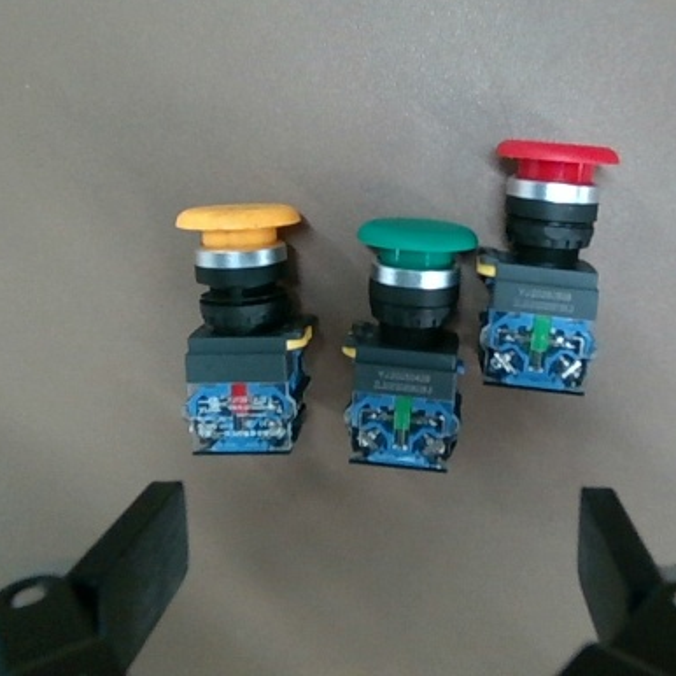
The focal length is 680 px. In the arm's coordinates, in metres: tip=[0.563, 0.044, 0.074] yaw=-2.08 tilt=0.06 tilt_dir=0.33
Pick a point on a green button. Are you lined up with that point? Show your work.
Green button: at (414, 344)
Going straight down, the gripper lands at: (405, 432)
Error right in the picture ≈ 0.002 m
Error up in the picture ≈ 0.029 m
Picture right, in the arm's axes = (cos(yaw), sin(yaw)) = (cos(-2.08), sin(-2.08)) = (-0.487, -0.873)
Picture up, in the arm's axes = (-sin(yaw), cos(yaw)) = (0.873, -0.487)
Move = error right × picture right + error up × picture up = 0.002 × (-0.487, -0.873) + 0.029 × (0.873, -0.487) = (0.024, -0.016) m
Target = tip + move = (0.563, 0.044) + (0.024, -0.016) = (0.587, 0.028) m
Length of the move = √(0.024² + (-0.016)²) = 0.029 m
Lined up (within 0.02 m)? 0.029 ≥ 0.02, so no
